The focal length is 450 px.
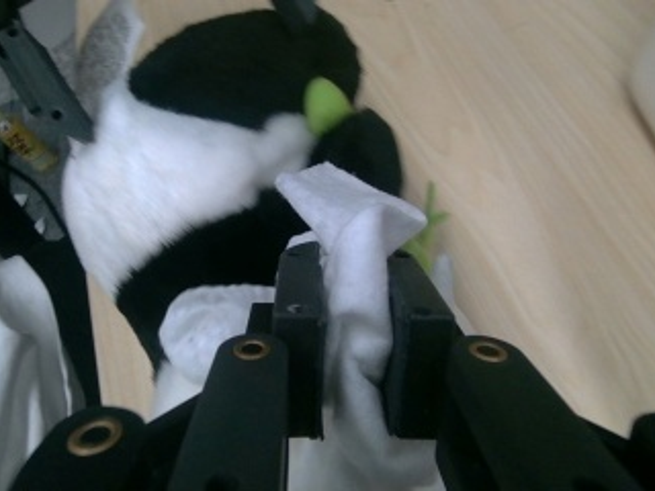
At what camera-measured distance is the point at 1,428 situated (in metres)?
0.267

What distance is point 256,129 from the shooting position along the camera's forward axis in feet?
0.434

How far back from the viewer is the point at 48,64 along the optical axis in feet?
0.435

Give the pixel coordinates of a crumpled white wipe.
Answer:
(346, 209)

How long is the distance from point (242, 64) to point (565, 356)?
20.0cm

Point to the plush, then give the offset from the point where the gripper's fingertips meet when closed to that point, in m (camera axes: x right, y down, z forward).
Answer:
[170, 174], offset (-0.048, -0.028, 0.018)

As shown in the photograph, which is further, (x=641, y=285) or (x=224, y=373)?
(x=641, y=285)

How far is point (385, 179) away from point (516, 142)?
0.577 feet

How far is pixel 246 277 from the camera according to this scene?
0.457ft

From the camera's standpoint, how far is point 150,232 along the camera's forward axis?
5.23 inches

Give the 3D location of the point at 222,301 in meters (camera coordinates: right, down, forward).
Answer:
(-0.025, 0.013, 0.105)

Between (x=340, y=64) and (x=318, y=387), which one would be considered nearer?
(x=318, y=387)

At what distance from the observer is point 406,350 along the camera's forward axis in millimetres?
74

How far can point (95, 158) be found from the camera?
137 millimetres

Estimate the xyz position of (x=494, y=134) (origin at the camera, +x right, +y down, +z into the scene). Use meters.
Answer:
(0.103, -0.069, 0.283)

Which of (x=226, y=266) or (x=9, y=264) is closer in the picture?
(x=226, y=266)

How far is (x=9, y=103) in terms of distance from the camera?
1282 millimetres

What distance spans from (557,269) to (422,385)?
0.198m

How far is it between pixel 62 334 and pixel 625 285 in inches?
14.79
